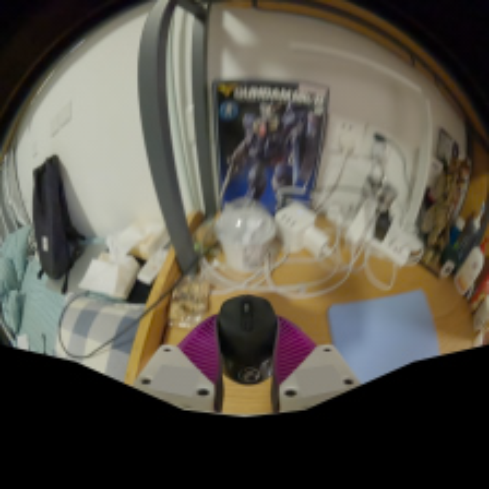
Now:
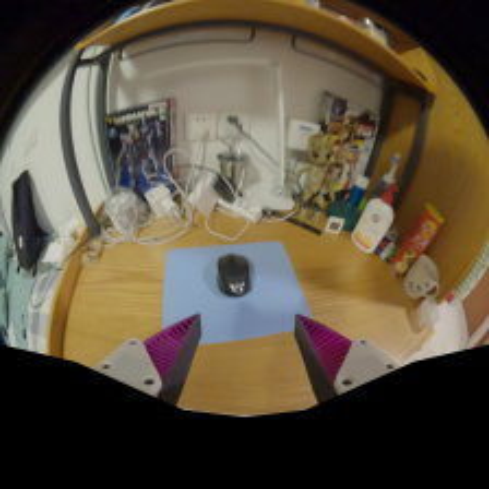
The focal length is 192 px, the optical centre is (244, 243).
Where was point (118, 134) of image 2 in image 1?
[241, 115]
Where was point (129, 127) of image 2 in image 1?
[264, 109]
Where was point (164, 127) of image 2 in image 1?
[320, 124]
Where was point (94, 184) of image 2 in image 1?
hidden
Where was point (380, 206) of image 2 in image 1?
[479, 255]
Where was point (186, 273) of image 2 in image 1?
[360, 340]
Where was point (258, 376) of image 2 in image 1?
hidden
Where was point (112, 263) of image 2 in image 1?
hidden
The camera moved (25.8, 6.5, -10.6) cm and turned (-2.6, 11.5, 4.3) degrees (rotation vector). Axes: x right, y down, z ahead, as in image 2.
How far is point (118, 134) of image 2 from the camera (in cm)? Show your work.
In image 1: (241, 115)
Lens distortion: too large to triangulate
Depth ≈ 35.2 cm
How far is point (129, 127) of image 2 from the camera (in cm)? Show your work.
In image 1: (264, 109)
Lens distortion: too large to triangulate
Depth ≈ 35.0 cm
